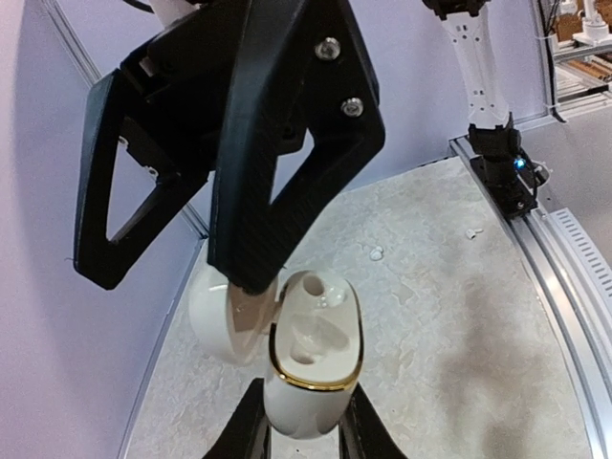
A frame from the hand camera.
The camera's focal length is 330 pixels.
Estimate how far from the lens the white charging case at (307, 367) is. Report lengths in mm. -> 66 mm
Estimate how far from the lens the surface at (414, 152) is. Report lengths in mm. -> 762 mm
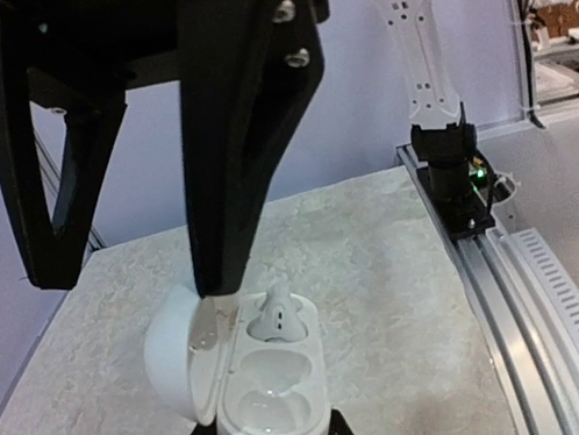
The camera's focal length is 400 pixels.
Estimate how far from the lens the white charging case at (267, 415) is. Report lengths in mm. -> 73 mm
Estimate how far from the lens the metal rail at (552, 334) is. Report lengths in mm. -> 332 mm
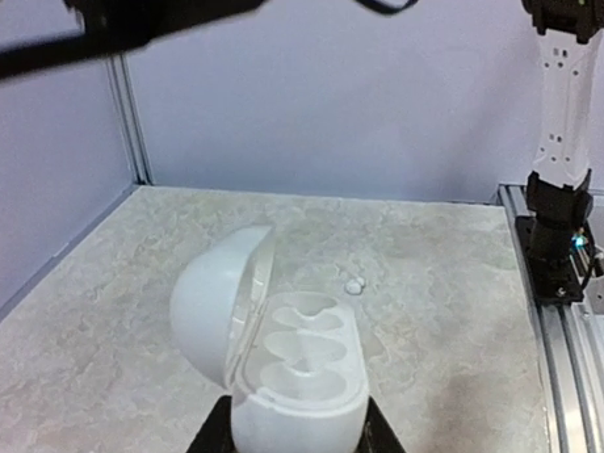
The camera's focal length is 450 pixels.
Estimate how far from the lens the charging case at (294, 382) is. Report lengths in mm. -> 72 mm
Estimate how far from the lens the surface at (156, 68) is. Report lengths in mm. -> 806 mm
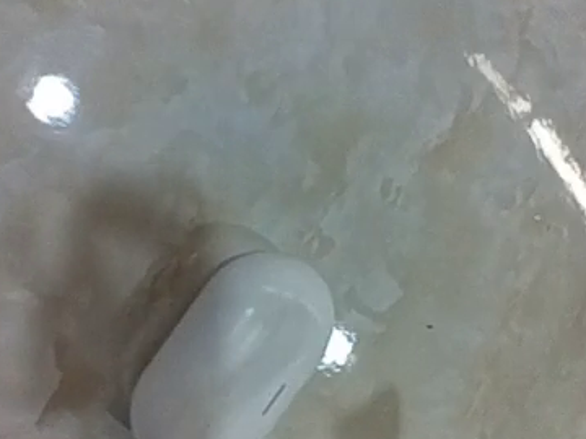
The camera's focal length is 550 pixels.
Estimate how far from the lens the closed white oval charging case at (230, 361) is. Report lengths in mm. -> 142 mm
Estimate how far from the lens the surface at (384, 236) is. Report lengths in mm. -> 172 mm
